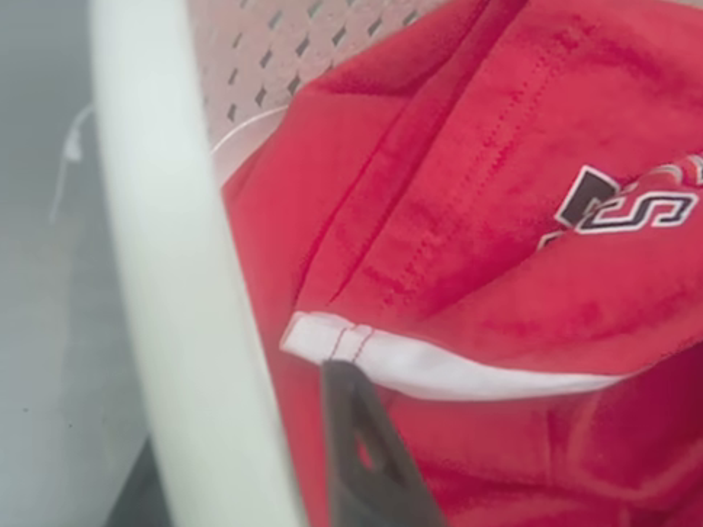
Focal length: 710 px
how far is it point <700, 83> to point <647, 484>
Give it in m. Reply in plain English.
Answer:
The real-world distance between point <700, 83> and point <647, 484> is approximately 0.11 metres.
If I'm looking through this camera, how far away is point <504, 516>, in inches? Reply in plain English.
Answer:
Along the camera's viewing axis, point <504, 516> is 7 inches out.
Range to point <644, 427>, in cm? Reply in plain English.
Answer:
Point <644, 427> lies at roughly 18 centimetres from the camera.
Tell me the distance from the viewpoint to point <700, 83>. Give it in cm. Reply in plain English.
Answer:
Point <700, 83> is at a depth of 20 centimetres.
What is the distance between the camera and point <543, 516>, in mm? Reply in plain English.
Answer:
Looking through the camera, point <543, 516> is about 187 millimetres away.
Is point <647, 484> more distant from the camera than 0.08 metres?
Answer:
Yes
